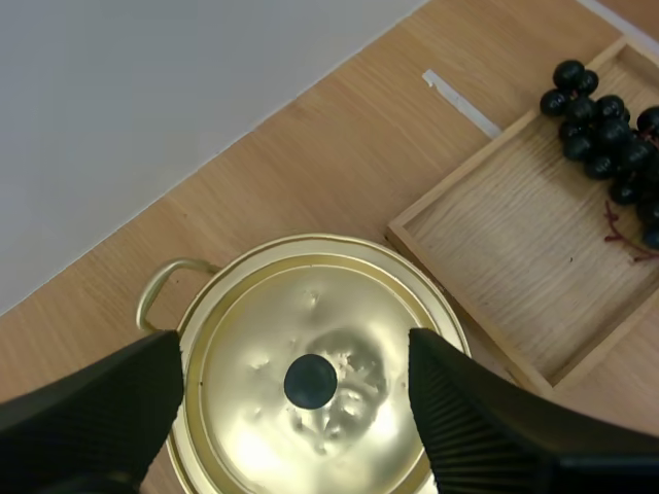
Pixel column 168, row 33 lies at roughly 235 millimetres from the camera.
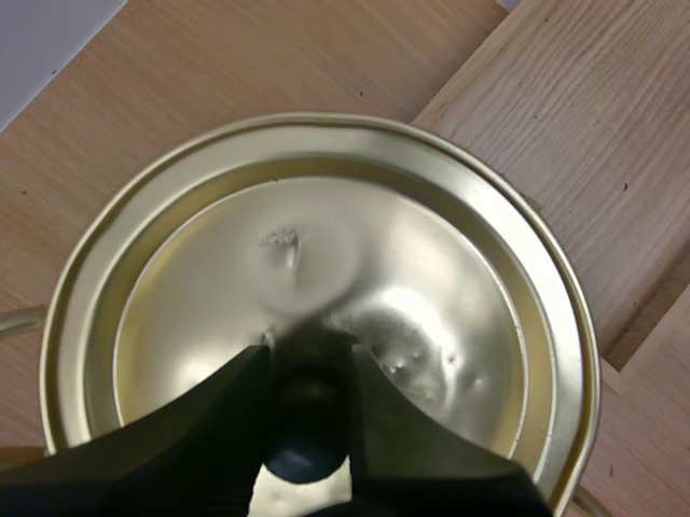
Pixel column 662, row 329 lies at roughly 202 millimetres from the camera.
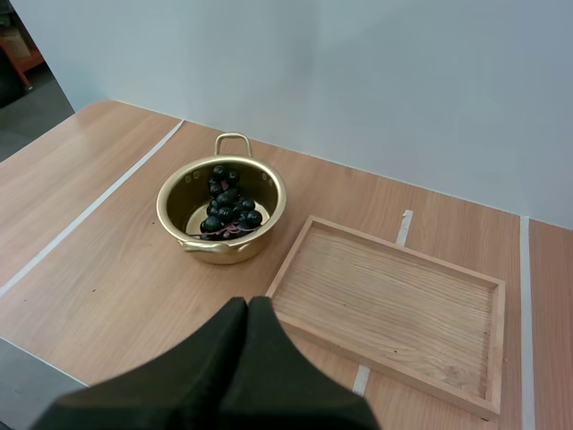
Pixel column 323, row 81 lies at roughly 505 millimetres from the camera.
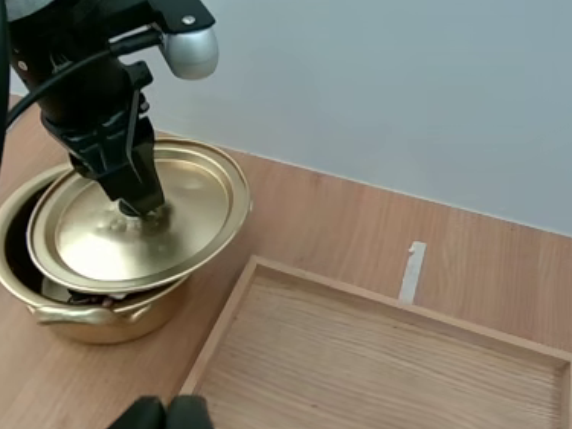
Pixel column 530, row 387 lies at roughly 442 millimetres from the camera.
